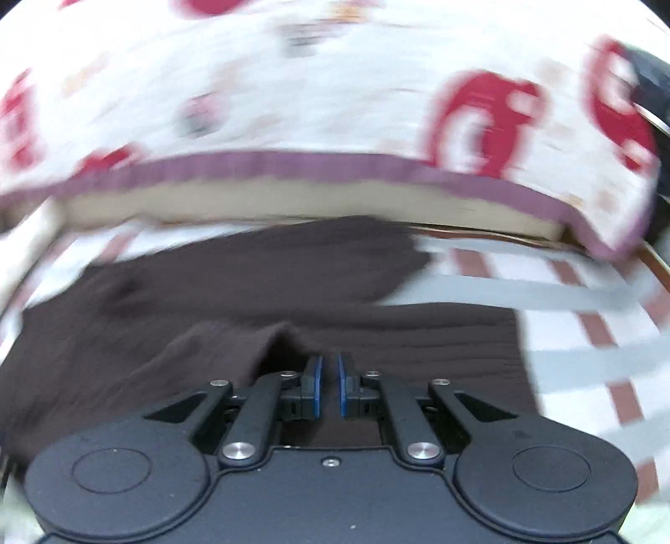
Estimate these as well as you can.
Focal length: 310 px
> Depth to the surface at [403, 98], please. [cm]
37.6 centimetres from the camera.
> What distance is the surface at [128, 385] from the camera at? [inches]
It's roughly 10.8 inches from the lens.
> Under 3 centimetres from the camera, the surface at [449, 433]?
No.
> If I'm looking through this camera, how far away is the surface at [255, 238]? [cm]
44.6 centimetres or so.
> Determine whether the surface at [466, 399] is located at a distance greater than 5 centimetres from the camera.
Yes.
